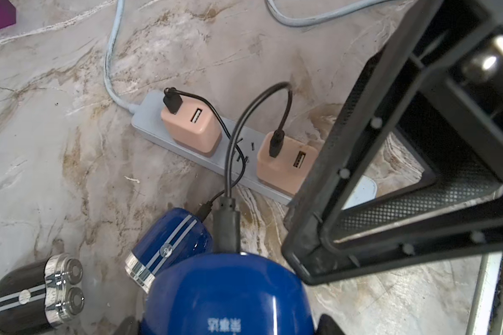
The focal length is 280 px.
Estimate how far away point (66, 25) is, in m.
0.373
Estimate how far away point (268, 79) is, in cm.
30.9
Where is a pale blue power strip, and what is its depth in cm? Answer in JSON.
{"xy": [147, 122], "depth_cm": 27.4}
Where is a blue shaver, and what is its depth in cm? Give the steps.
Location: (175, 239)
Edge pixels: (127, 273), (201, 222)
Apparent size = sqrt((201 - 127)**2 + (273 - 222)**2) = 90 px
Physical size ~ 6.9 cm
Depth = focal length * physical size / apparent size = 280 * 6.9 / 90 = 21.5 cm
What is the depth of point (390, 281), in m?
0.231
